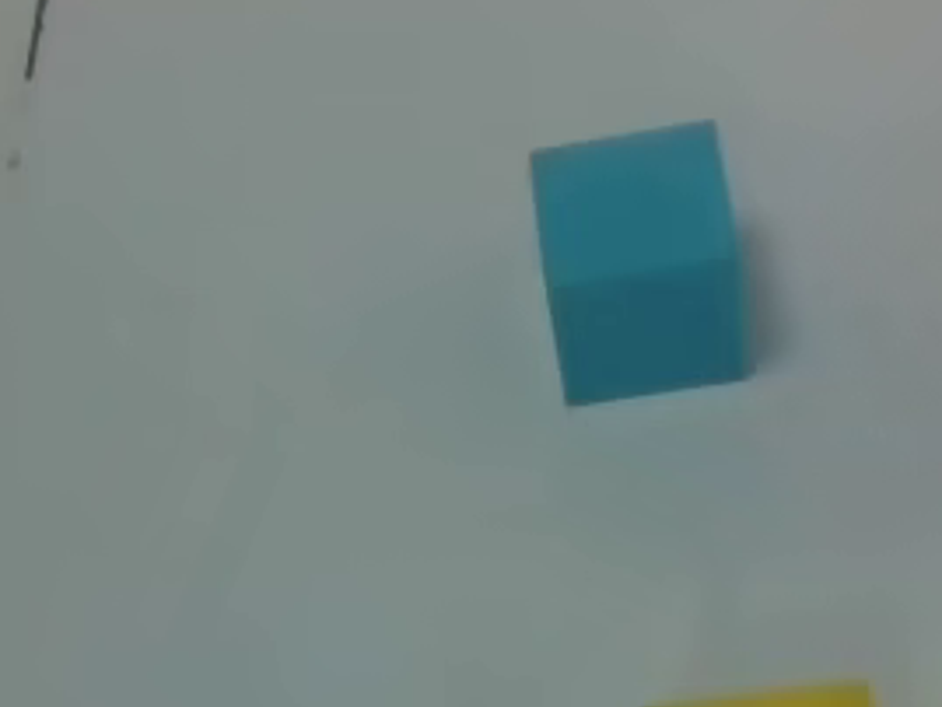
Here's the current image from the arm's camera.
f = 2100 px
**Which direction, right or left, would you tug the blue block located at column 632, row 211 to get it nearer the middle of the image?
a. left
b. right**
a

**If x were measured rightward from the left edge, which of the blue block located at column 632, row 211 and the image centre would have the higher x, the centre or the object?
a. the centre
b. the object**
b

